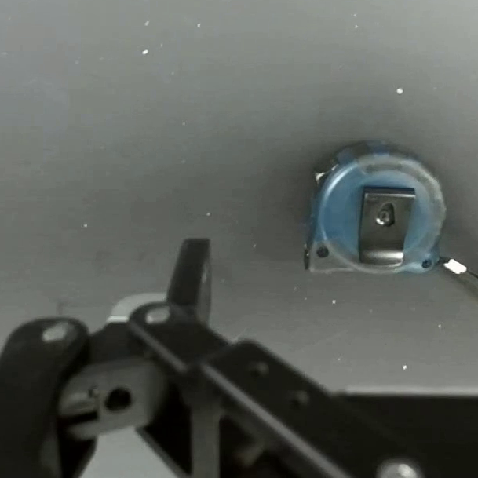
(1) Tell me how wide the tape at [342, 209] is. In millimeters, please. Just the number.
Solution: 59
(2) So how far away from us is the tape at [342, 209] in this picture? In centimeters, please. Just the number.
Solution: 26.0
